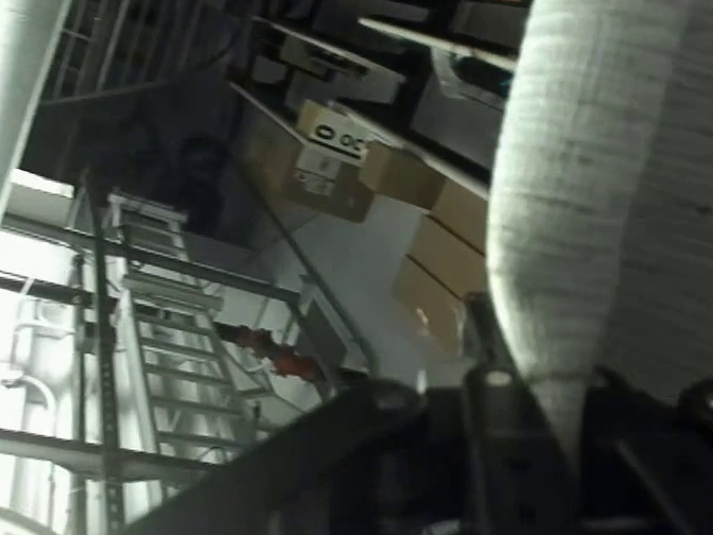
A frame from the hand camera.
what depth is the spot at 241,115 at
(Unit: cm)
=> 429.6 centimeters
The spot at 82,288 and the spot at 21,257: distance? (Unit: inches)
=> 14.8 inches
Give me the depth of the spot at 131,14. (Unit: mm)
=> 4026 millimeters
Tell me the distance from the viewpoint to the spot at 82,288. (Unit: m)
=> 2.790 meters
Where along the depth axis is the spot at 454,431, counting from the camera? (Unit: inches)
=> 4.8 inches
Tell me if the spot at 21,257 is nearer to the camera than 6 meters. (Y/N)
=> Y
